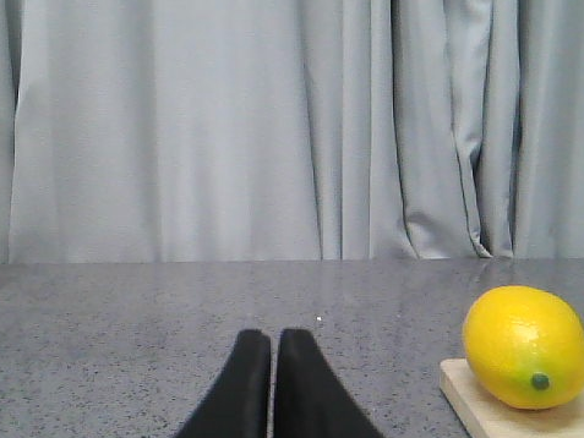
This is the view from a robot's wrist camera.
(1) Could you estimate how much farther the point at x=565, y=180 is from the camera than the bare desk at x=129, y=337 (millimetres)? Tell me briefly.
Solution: Something like 254 millimetres.
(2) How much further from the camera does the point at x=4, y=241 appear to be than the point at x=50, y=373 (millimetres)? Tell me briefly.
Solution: Around 301 millimetres deeper.
